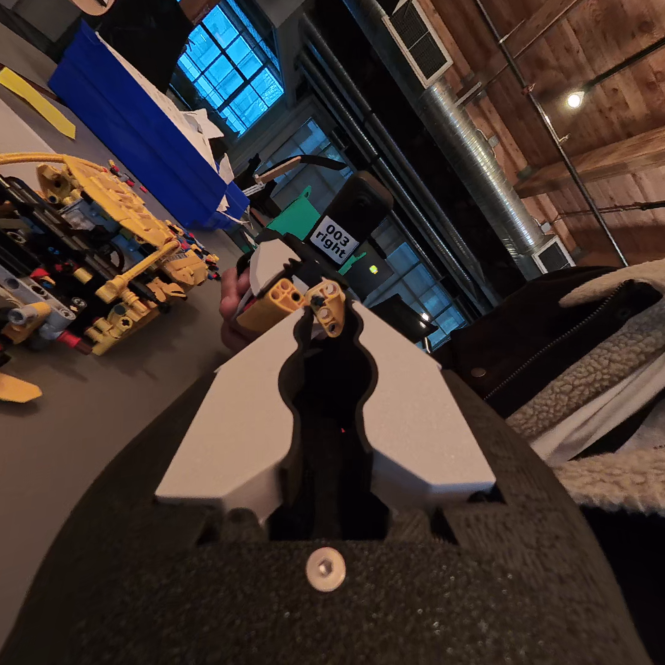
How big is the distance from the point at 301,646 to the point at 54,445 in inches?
6.21

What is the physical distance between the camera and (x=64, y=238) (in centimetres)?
18.2

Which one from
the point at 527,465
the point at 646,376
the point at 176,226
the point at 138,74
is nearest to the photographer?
the point at 527,465

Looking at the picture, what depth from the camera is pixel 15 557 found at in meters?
0.111

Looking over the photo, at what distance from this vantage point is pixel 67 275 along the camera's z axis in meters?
0.188

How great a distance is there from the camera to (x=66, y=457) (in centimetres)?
14.7

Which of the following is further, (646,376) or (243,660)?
(646,376)

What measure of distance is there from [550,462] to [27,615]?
0.328 m

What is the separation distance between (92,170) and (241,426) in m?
0.223

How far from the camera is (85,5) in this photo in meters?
0.383

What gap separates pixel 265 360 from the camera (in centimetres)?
9.9

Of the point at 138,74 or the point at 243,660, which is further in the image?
the point at 138,74

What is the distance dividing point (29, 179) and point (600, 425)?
50.9cm

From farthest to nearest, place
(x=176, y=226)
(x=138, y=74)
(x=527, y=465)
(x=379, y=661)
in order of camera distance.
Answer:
1. (x=138, y=74)
2. (x=176, y=226)
3. (x=527, y=465)
4. (x=379, y=661)

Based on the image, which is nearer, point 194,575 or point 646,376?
point 194,575

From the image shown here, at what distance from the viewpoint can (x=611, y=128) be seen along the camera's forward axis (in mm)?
2891

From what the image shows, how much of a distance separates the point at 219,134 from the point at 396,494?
2.610 feet

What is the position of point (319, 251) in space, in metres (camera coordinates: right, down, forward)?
(-0.013, -0.078, 0.321)

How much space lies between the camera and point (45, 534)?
12.1 centimetres

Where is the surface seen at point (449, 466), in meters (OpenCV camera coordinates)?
(0.024, 0.028, 0.069)

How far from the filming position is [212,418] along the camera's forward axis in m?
0.079

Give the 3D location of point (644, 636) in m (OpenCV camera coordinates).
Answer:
(0.157, 0.152, 0.164)

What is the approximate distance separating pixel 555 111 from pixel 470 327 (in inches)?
158.14
